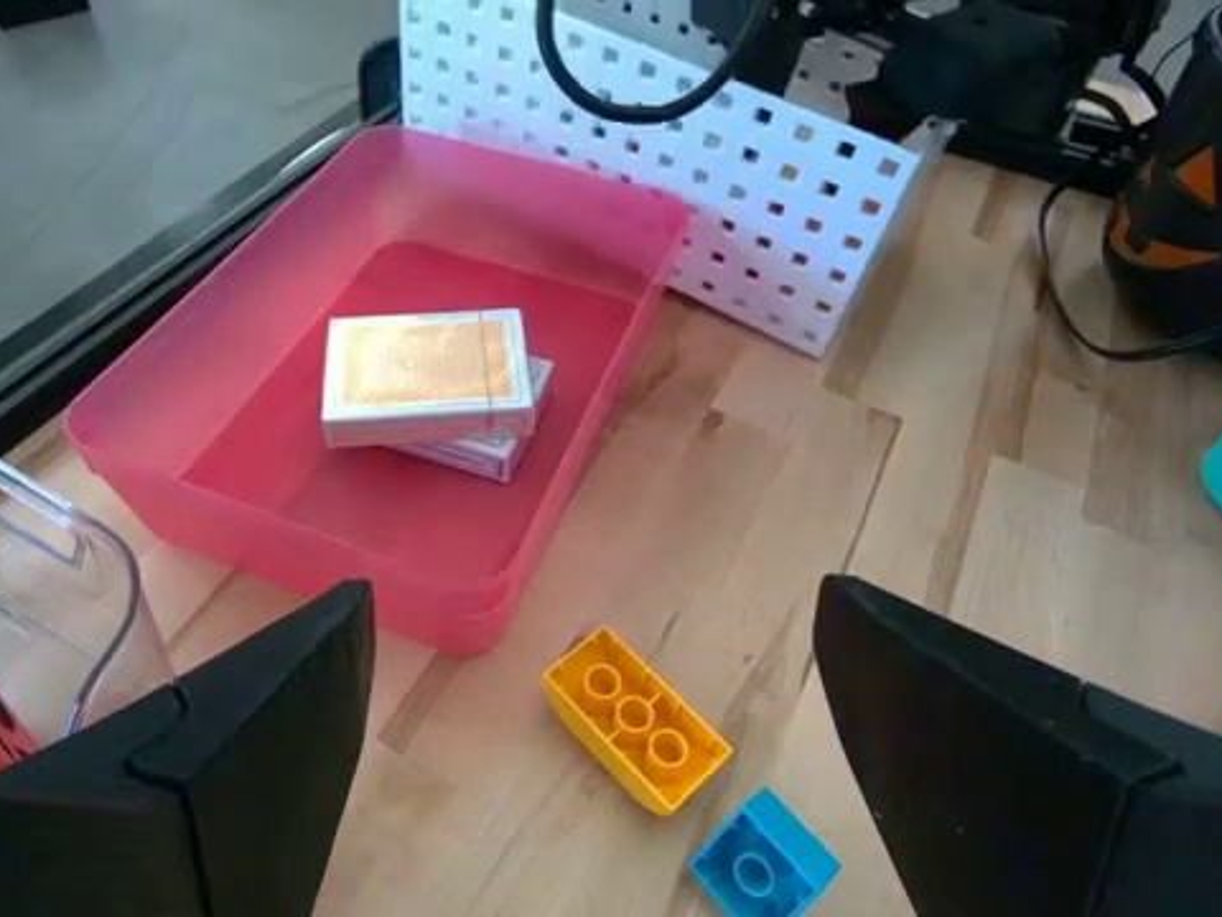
> Which is closer to the camera if you compare the small blue brick at x=767, y=854 and the yellow-orange brick at x=640, y=722?
The small blue brick
